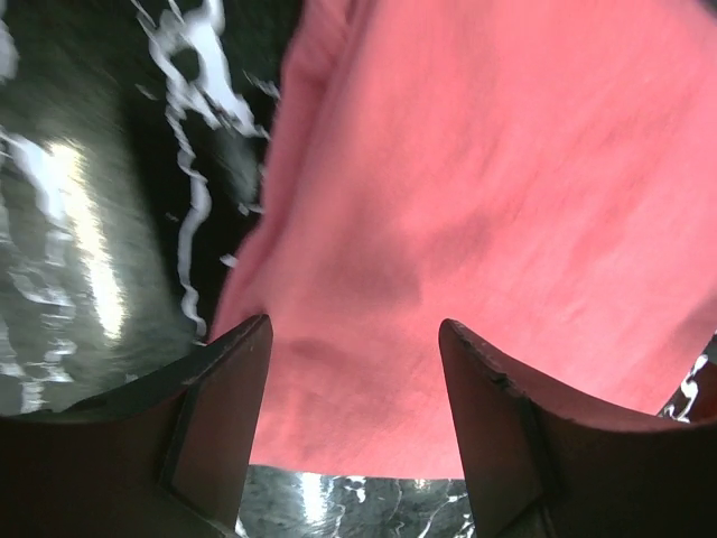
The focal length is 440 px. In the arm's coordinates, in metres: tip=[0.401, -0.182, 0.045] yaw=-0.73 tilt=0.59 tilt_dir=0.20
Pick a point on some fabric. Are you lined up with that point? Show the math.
Fabric: pixel (494, 165)
Where the gripper would land: (354, 329)
Gap right in the picture ~ 0.048 m
Gap up in the picture ~ 0.053 m
Picture right, in the arm's axes = (cos(yaw), sin(yaw)) = (cos(-0.73), sin(-0.73)) = (0.745, -0.667)
Picture up, in the arm's axes = (-sin(yaw), cos(yaw)) = (0.667, 0.745)
Move = gap right * picture right + gap up * picture up = 0.048 * (0.745, -0.667) + 0.053 * (0.667, 0.745) = (0.071, 0.007) m
Goal = tip + move = (0.401, -0.182) + (0.071, 0.007) = (0.472, -0.175) m
Length of the move = sqrt(0.071**2 + 0.007**2) = 0.071 m
Lined up (within 0.02 m)? 0.071 >= 0.02, so no
